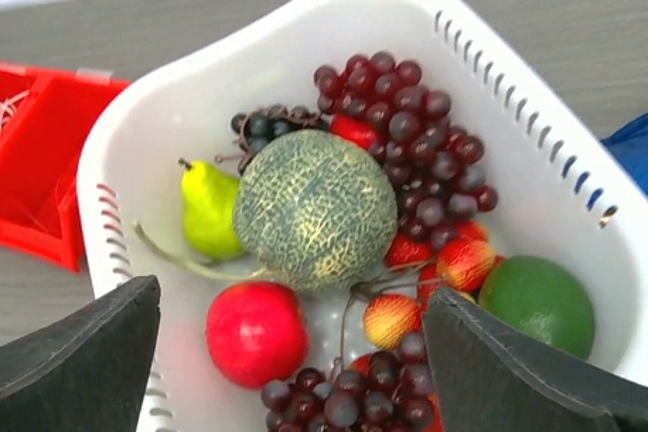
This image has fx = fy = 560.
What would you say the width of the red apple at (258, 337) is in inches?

2.6 inches.

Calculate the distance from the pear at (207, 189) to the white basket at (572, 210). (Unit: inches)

10.0 inches.

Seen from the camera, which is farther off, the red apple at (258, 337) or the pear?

The pear.

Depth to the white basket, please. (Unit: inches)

11.6 inches.

